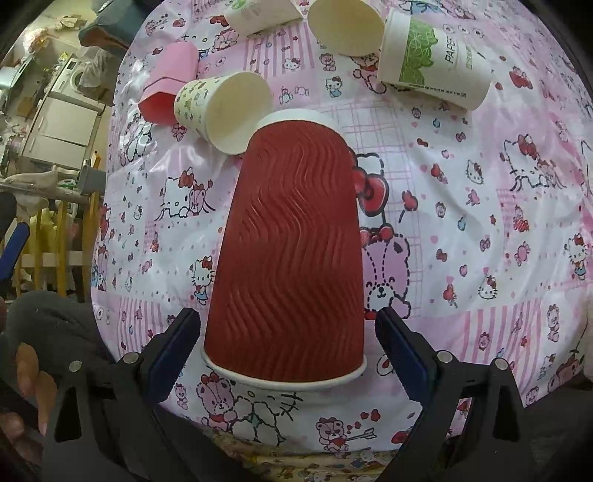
With +z pointing forward from the camera, does the red ribbed paper cup at (287, 313) have the greater z coordinate compared with the pink cup at (176, 67)? No
If the pink cup at (176, 67) rolls and bumps the red ribbed paper cup at (287, 313), does the red ribbed paper cup at (287, 313) get pushed left or right as the camera sees it? Right
If a plate must go to the left of both the pink cup at (176, 67) and the red ribbed paper cup at (287, 313) in the image, which one must it go beside, the pink cup at (176, 67) or the red ribbed paper cup at (287, 313)? The pink cup
Which has less clearance from the photo's bottom edge, the red ribbed paper cup at (287, 313) or the pink cup at (176, 67)? The red ribbed paper cup
Suppose the lens is sharp at the distance of the red ribbed paper cup at (287, 313). Is the pink cup at (176, 67) blurry from being behind the focus or in front of the focus? Behind the focus
